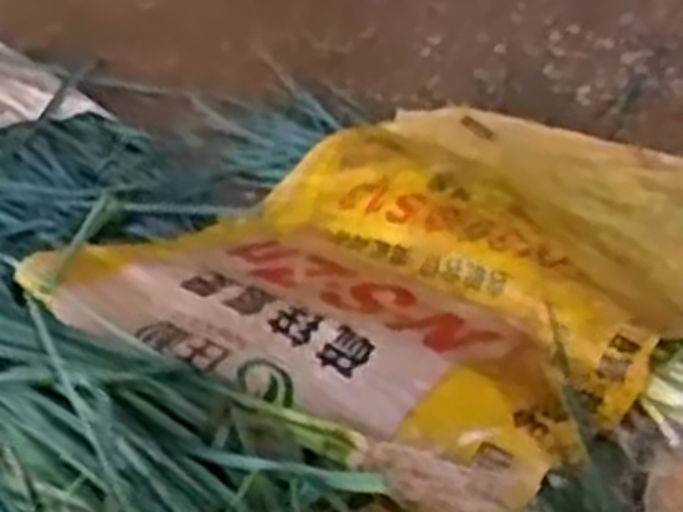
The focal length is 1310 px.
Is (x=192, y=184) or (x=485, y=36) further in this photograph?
(x=485, y=36)

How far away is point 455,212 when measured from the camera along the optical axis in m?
1.329

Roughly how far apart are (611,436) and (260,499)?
1.112 feet

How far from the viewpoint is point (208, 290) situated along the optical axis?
47.92 inches

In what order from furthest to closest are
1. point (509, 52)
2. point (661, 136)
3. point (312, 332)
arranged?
1. point (509, 52)
2. point (661, 136)
3. point (312, 332)

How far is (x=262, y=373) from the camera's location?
1112 mm

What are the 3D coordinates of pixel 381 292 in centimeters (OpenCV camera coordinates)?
(3.9, 3.5, 126.1)

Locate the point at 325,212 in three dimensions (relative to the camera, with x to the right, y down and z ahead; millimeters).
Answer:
(-17, -47, 1428)

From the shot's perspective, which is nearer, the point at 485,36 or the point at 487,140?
the point at 487,140

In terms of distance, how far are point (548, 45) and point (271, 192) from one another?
0.502 meters

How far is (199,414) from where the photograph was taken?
1.030 metres

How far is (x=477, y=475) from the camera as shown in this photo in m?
0.985

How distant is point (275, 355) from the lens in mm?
1133

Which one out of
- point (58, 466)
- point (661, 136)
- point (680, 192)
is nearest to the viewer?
point (58, 466)

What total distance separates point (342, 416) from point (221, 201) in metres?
0.508

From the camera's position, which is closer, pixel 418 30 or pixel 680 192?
pixel 680 192

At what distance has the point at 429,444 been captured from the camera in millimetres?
1030

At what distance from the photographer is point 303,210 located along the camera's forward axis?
1445 mm

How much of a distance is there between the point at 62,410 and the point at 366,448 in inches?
9.24

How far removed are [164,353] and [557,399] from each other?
0.334m

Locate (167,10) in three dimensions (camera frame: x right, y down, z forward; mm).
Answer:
(-269, -380, 2071)

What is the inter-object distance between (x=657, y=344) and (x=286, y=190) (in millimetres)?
499

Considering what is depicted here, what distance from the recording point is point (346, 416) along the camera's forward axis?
1081mm
